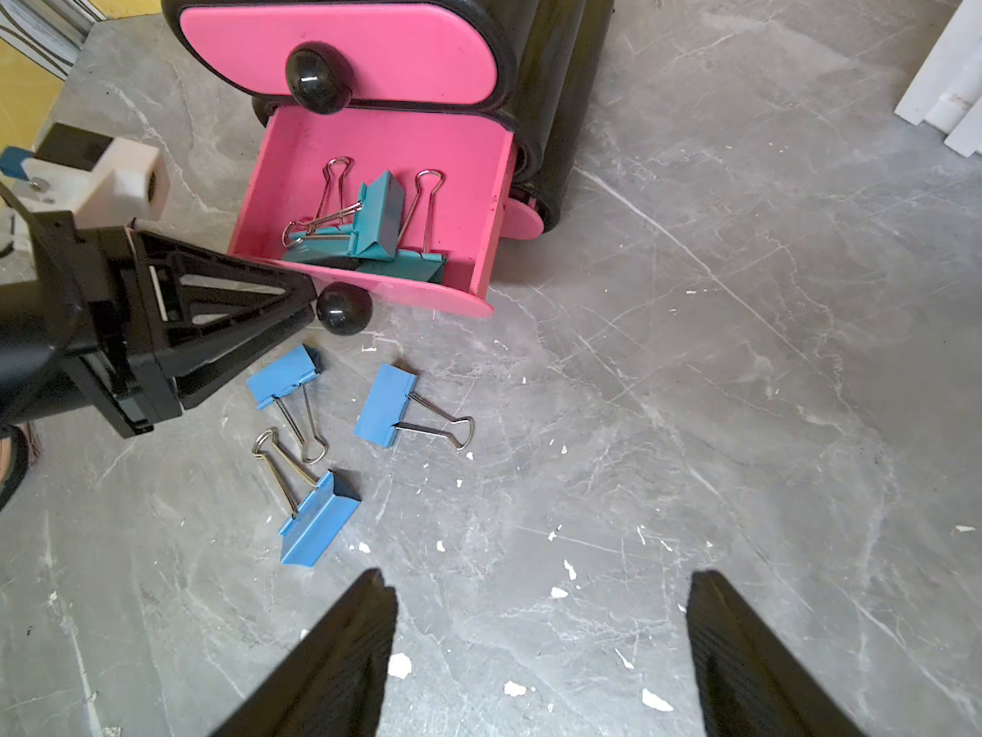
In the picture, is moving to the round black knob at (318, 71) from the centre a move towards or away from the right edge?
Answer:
Away from
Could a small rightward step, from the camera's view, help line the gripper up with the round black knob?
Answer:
No
